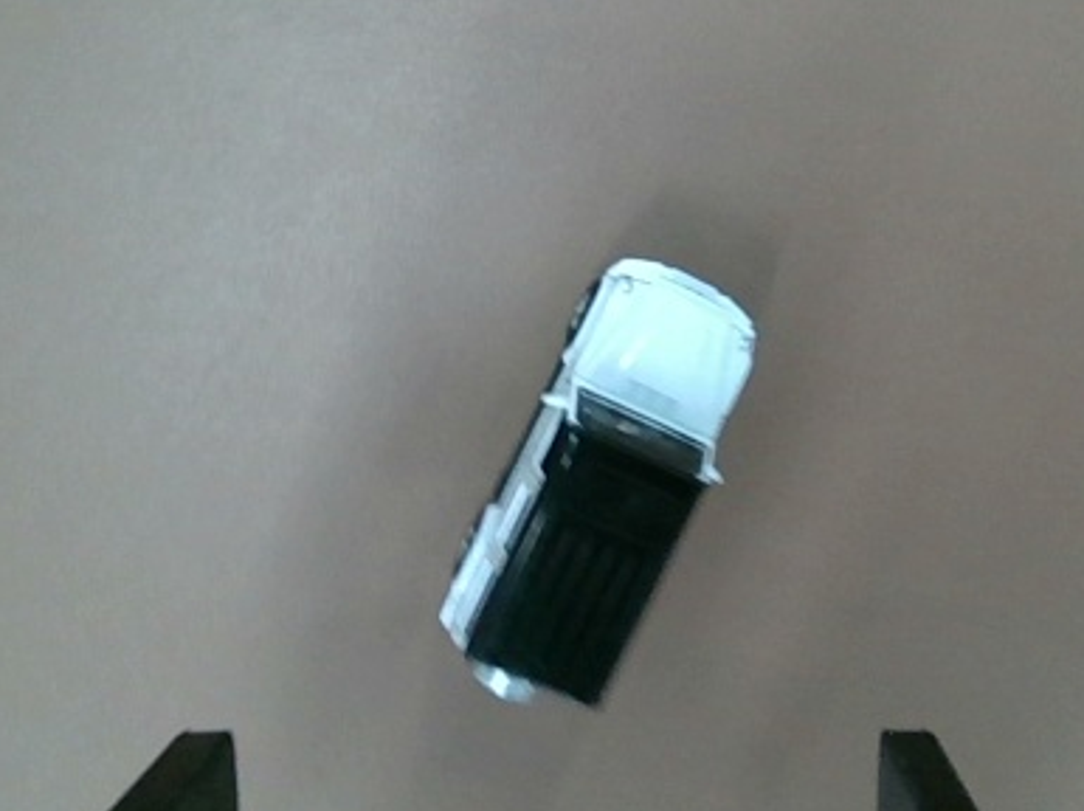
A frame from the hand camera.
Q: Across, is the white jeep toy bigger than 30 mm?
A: yes
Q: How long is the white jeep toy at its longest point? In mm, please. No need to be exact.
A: 133 mm
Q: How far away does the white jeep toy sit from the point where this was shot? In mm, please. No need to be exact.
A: 298 mm
